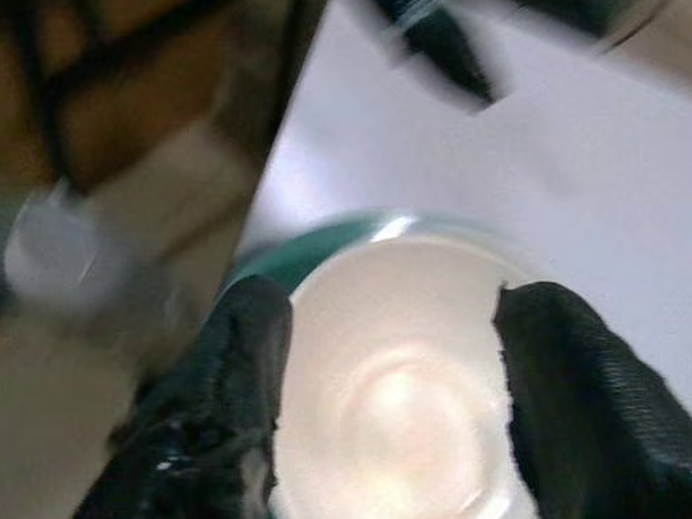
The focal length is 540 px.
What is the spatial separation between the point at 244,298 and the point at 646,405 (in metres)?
0.058

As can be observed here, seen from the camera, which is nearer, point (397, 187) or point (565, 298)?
point (565, 298)

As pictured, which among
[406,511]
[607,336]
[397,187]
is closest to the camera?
[607,336]

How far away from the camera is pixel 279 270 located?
0.255m

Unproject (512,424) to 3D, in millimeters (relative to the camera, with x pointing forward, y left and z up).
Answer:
(87, -27, -27)

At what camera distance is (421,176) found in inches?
14.32

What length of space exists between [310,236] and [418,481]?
0.405 feet

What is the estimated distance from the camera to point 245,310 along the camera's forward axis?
8.2 cm

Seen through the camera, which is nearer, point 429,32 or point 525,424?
point 525,424

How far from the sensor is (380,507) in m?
0.214

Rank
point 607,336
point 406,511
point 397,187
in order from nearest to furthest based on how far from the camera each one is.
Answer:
1. point 607,336
2. point 406,511
3. point 397,187

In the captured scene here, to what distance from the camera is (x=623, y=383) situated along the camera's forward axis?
0.064 meters

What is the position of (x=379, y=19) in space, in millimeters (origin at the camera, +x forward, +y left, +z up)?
(278, -17, 124)

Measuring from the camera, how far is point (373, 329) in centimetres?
24.9

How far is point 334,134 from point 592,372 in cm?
32.2

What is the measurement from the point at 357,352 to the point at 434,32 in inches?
6.37

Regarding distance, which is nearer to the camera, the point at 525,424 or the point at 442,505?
the point at 525,424

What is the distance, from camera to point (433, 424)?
240mm

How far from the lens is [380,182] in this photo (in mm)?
357

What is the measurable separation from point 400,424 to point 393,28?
0.633 feet

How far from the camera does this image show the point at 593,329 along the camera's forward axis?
73 millimetres

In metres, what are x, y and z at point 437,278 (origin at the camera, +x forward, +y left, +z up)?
(0.255, -0.043, -0.009)

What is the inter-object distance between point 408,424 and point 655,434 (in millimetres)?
185
